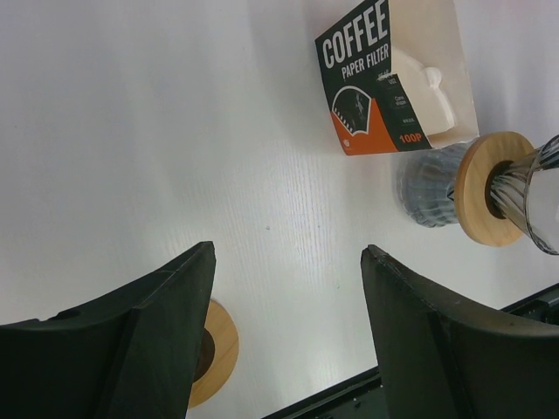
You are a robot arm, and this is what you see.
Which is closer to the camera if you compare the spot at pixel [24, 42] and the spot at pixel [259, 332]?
spot at pixel [24, 42]
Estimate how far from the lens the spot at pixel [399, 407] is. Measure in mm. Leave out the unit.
98
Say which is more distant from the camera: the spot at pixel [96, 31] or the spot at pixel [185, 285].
spot at pixel [96, 31]
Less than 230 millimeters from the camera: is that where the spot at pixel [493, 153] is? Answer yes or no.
no
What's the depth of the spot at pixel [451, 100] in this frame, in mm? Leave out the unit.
301
